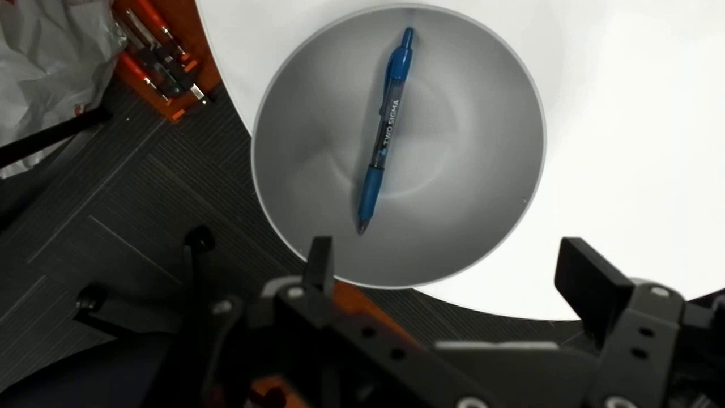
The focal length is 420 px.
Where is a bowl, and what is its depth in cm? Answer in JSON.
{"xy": [498, 124], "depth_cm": 26.9}
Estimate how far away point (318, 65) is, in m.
0.234
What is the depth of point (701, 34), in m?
0.284
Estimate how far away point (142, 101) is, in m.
0.970
